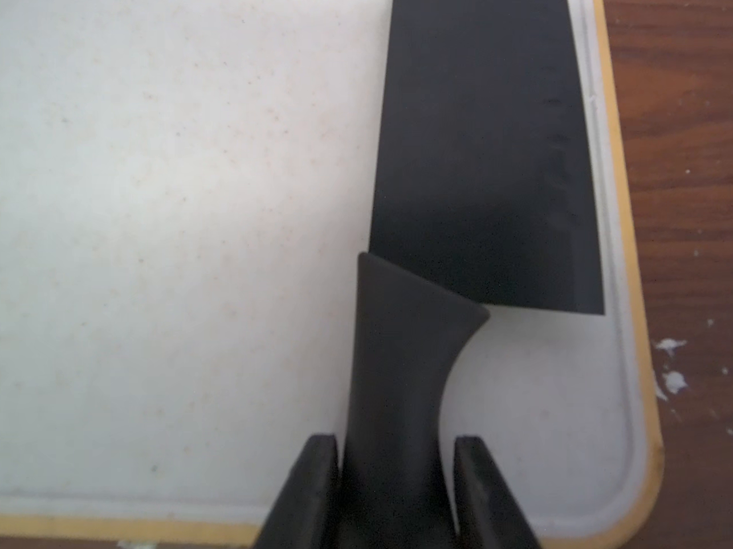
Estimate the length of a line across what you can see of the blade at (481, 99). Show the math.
True span ≈ 6.9 cm
Opposite edges: (383, 99), (582, 99)
Apparent span = 582 − 383 = 199 px
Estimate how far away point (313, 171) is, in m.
0.125
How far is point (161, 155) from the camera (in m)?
0.124
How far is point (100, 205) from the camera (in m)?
0.118
